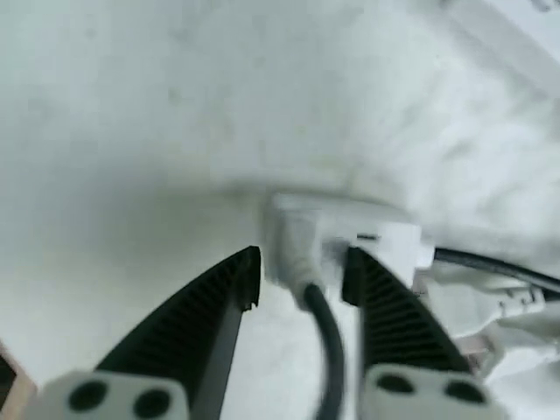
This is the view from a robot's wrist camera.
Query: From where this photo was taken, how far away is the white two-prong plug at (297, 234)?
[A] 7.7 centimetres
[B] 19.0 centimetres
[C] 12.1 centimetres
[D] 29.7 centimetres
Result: [C]
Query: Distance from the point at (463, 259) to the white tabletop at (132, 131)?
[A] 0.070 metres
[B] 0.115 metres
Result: [B]
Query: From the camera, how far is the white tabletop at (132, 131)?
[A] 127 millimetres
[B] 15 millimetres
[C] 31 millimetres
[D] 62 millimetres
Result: [A]
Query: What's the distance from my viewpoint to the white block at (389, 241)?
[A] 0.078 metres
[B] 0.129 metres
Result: [B]
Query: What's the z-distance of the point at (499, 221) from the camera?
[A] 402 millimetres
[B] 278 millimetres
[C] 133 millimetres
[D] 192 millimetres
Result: [C]
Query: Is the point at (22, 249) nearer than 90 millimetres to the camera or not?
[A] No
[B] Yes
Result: [A]
